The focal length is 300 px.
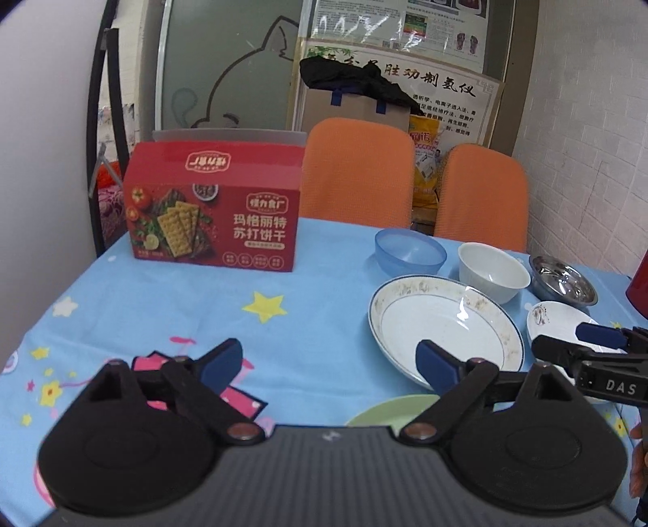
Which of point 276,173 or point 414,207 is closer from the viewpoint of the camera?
point 276,173

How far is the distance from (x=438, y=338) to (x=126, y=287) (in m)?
0.361

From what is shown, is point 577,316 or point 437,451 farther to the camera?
point 577,316

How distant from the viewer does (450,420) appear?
0.063 m

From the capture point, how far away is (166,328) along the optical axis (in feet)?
0.856

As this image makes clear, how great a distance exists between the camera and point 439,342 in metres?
0.300

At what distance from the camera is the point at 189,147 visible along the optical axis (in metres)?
0.306

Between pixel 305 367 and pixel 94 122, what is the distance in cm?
58.3

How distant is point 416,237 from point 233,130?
293 mm

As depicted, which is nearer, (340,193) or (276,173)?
(276,173)

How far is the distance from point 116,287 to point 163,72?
4.630 feet

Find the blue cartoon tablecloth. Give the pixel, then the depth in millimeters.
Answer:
[315, 316], 311 millimeters

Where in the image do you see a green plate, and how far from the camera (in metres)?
[389,412], 0.193 metres

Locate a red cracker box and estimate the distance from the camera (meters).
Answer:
(215, 219), 0.324 meters

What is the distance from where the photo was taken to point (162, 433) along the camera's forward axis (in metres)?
0.052

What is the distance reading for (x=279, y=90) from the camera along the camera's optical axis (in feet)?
3.835

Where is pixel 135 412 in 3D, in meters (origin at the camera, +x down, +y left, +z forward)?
(0.035, 0.049, 0.056)

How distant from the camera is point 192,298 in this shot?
0.999 ft

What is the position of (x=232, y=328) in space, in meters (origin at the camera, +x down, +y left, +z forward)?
(0.057, 0.099, 0.278)

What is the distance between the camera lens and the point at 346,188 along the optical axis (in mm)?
877
